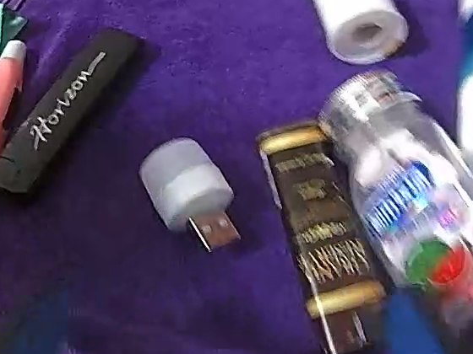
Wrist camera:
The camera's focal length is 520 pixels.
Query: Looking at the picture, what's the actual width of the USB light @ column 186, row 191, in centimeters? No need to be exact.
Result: 2 centimeters.
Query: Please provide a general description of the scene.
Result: Several small items are laid out on a purple surface, including a dark case, a white device with a USB plug, and a dark bar-shaped item with gold details. A white roll and a clear container with a colourful label are on the right, while a pink object is partly visible at the left edge. The image is somewhat blurred, particularly on the right-hand side.
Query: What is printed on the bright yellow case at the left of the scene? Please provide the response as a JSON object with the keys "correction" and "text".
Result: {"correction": "The case at the left is black, not bright yellow.", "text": "Horizon"}
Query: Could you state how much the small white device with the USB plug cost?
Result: The price of the device cannot be determined from the photo.
